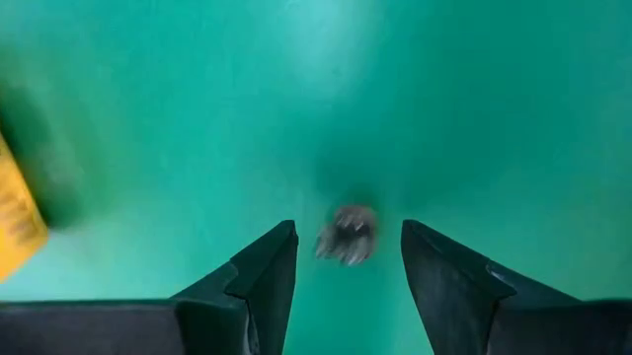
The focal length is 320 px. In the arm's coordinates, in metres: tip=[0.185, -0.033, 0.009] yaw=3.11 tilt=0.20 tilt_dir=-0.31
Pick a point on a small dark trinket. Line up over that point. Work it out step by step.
Small dark trinket: pixel (347, 235)
Where the gripper would land: (349, 234)
Error right in the image ≈ -0.001 m
Error up in the image ≈ 0.000 m
Image right, in the arm's axes = (cos(yaw), sin(yaw)) = (cos(3.11), sin(3.11)) = (-1.000, 0.032)
Image up, in the arm's axes = (-sin(yaw), cos(yaw)) = (-0.032, -1.000)
Move = error right · image right + error up · image up = -0.001 · (-1.000, 0.032) + 0.000 · (-0.032, -1.000) = (0.001, 0.000) m
New position = tip + move = (0.185, -0.033) + (0.001, 0.000) = (0.186, -0.033) m
Length of the move = √(0.001² + 0.000²) = 0.001 m
Lined up already (within 0.02 m)? 0.001 < 0.02, so yes
